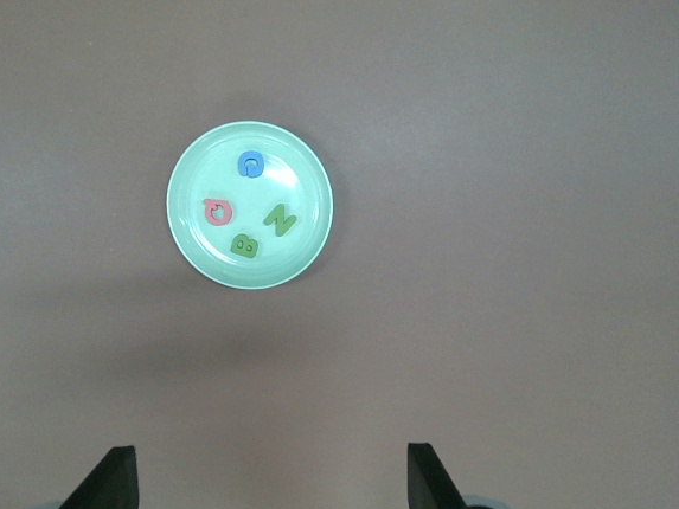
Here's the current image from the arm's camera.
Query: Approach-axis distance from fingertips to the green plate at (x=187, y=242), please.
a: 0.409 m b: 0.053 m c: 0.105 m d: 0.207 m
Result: a
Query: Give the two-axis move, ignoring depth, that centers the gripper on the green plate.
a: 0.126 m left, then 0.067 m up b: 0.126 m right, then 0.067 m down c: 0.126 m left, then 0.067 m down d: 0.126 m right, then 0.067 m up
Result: a
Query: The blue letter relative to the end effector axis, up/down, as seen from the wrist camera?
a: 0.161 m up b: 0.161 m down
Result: a
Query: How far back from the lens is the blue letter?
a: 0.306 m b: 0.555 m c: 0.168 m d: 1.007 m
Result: b
